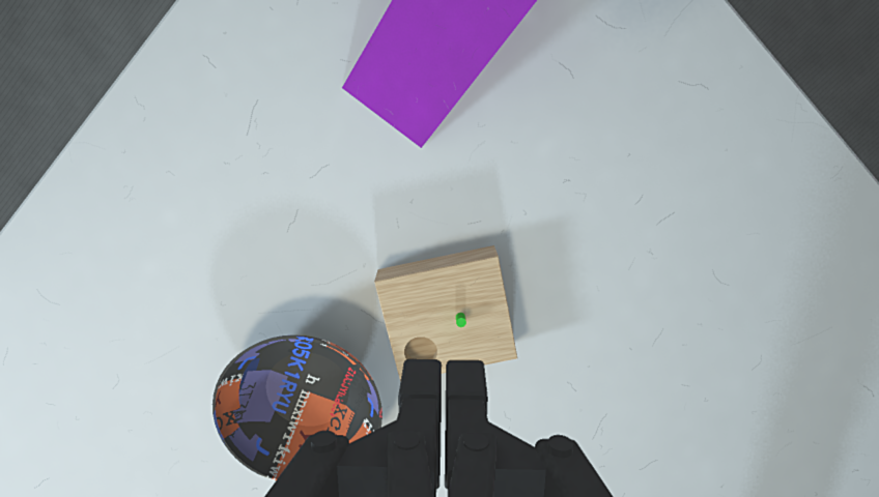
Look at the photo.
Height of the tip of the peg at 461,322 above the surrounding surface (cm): 0.9
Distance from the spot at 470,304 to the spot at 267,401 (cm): 15.1
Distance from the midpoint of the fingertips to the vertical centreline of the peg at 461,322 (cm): 5.9
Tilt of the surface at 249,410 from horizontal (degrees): 44
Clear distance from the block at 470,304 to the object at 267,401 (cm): 1.5
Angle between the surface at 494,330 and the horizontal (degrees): 0
